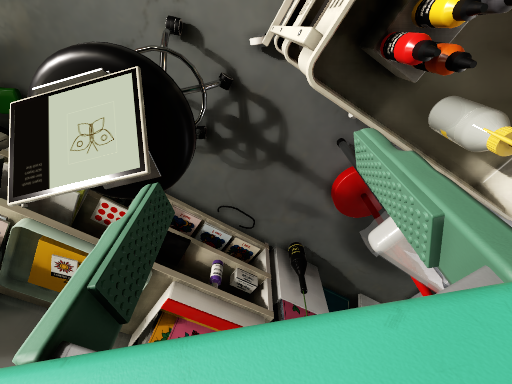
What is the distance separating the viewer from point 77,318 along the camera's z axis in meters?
0.083

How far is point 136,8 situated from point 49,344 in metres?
1.108

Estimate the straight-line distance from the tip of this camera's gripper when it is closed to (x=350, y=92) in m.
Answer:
0.316

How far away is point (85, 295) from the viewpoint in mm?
88

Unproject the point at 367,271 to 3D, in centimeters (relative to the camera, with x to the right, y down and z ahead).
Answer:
(65.4, 46.7, 157.9)

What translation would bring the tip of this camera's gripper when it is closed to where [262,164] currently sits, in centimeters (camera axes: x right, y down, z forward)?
(2.9, -11.5, 106.1)

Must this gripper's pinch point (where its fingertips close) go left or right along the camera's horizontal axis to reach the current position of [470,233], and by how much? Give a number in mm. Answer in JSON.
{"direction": "right", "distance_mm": 52}

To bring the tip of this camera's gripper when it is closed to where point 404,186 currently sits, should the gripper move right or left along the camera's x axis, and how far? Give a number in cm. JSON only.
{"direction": "right", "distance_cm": 4.8}

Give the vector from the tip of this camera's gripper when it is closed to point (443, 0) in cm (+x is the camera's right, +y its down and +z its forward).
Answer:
(17.5, -17.1, 10.6)

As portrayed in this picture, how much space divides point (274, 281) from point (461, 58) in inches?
46.69

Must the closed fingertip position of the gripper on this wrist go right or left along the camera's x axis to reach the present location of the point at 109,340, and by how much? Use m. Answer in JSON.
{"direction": "left", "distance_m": 0.051}

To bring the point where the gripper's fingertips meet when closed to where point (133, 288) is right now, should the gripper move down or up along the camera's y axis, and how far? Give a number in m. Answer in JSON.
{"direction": "down", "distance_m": 0.047}

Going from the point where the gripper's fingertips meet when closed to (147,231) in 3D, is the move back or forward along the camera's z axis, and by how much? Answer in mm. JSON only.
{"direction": "back", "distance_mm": 20}

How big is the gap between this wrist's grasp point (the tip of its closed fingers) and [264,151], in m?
1.042

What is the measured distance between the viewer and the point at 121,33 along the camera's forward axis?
0.936 m

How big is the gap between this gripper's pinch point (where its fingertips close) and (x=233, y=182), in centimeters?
111.4

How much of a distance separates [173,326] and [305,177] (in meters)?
0.821

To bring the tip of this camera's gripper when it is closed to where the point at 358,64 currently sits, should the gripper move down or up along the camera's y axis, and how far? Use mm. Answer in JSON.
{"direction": "up", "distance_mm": 169}

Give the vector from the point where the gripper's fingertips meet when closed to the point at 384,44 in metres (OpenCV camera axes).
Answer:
(0.146, -0.159, 0.160)

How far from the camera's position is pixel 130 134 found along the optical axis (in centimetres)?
44.3
